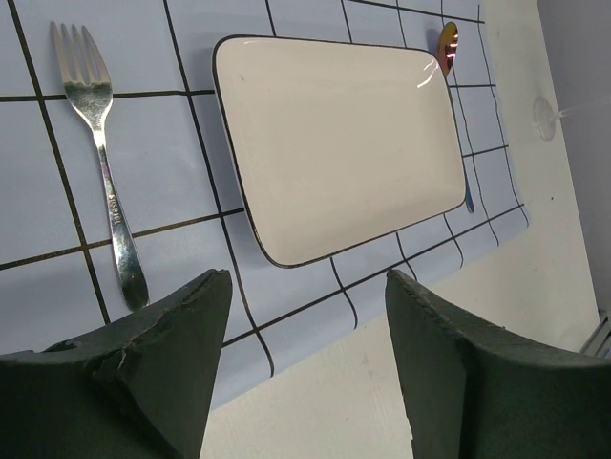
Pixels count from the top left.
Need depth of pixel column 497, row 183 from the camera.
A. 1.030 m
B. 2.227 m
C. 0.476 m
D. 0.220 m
C. 0.476 m
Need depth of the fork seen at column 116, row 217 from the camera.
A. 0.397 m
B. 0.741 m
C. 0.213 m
C. 0.213 m
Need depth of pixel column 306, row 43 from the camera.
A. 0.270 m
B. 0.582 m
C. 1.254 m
A. 0.270 m
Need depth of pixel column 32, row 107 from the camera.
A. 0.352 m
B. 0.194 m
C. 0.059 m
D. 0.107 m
B. 0.194 m
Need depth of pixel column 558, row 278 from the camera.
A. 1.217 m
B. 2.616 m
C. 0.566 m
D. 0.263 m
C. 0.566 m
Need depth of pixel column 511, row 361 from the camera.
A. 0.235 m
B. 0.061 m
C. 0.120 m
B. 0.061 m
